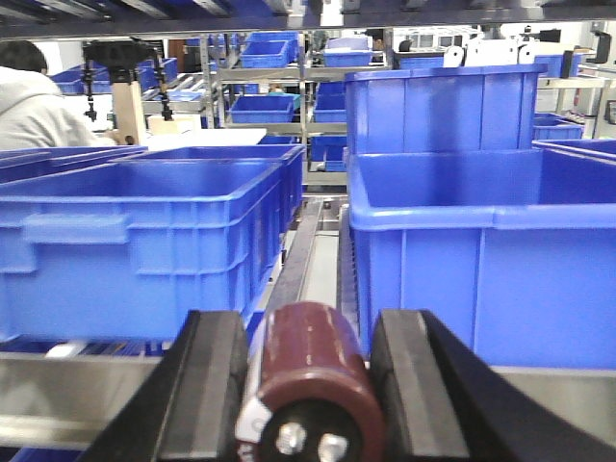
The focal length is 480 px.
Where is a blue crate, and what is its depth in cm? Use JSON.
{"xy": [495, 241], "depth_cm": 40.0}
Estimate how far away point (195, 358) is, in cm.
9.5
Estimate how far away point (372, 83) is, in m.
0.824
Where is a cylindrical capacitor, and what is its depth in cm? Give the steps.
Pixel: (311, 408)
Endpoints: (247, 382), (369, 382)
Span in the image = 369 − 247 = 122 px
Actual span ≈ 2.3 cm
Distance from the camera = focal length × actual span / span in the image = 480 × 2.3 / 122 = 9.0 cm
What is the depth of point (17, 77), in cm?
171.3
